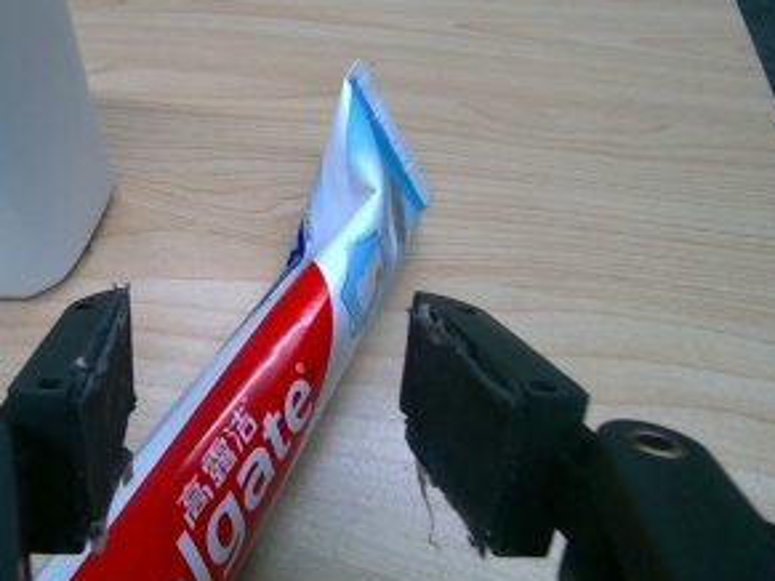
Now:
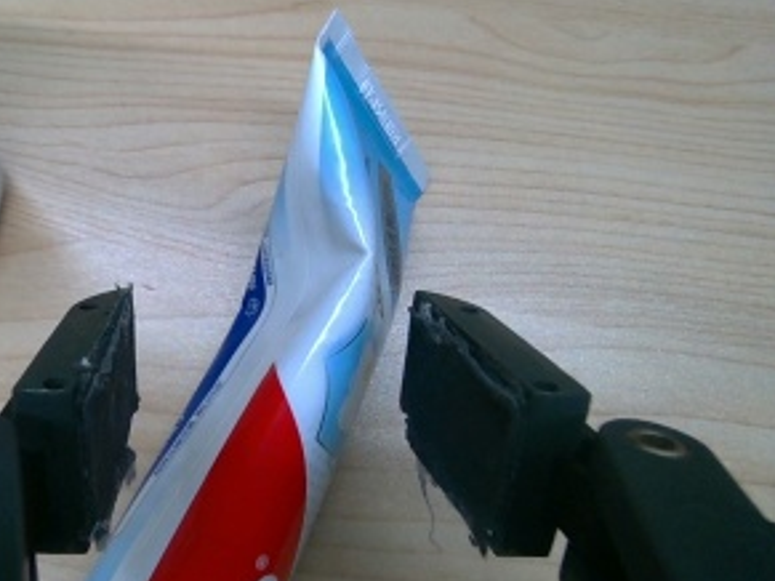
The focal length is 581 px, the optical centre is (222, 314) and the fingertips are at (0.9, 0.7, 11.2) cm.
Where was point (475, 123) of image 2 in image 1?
[466, 166]
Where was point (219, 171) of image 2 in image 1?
[271, 190]
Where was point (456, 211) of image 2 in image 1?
[452, 220]
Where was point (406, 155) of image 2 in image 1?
[411, 173]
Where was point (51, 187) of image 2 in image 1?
[146, 196]
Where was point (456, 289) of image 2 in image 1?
[451, 275]
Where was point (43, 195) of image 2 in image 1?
[140, 201]
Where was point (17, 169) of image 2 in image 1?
[122, 184]
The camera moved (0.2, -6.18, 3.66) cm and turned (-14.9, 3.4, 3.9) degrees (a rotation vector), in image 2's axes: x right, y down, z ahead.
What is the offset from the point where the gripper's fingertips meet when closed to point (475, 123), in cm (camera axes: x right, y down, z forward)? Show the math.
In image 1: (466, 166)
Lens distortion: small
Without the rotation = (466, 166) rotated by (14.9, -3.4, -3.9) degrees = (434, -22)
Shift in y = -22 - 123 = -145 px
Pixels from centre = -22 - 314 = -336 px
Depth = (focal length · move down - pixels from centre · move ahead) / shift = (581 · (-6.18) - (-336) · 3.66) / (-145) = (-3590.58 - (-1229.76)) / (-145) = -2360.82 / (-145) = 16.3 cm
Right of the camera = (x - centre x) · depth / focal length = (475 - 222) · 16.3 / 581 = 7.1 cm
Down from the camera = (y - centre y) · depth / focal length = (123 - 314) · 16.3 / 581 = -5.4 cm
Offset = (right, down, depth) - fingertips = (7.1, -5.4, 16.3) - (0.9, 0.7, 11.2) = (6.2, -6.1, 5.1) cm
Would the fingertips close on that exact spot? no
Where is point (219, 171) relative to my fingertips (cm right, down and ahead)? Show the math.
In image 1: (271, 190)
Lens distortion: small
Without the rotation = (271, 190) rotated by (14.9, -3.4, -3.9) degrees = (224, 17)
Shift in y = 17 - 171 = -154 px
Pixels from centre = 17 - 314 = -297 px
Depth = (focal length · move down - pixels from centre · move ahead) / shift = (581 · (-6.18) - (-297) · 3.66) / (-154) = (-3590.58 - (-1087.02)) / (-154) = -2503.56 / (-154) = 16.3 cm
Right of the camera = (x - centre x) · depth / focal length = (219 - 222) · 16.3 / 581 = -0.1 cm
Down from the camera = (y - centre y) · depth / focal length = (171 - 314) · 16.3 / 581 = -4.0 cm
Offset = (right, down, depth) - fingertips = (-0.1, -4.0, 16.3) - (0.9, 0.7, 11.2) = (-1.0, -4.7, 5.1) cm
Would the fingertips close on that exact spot? no
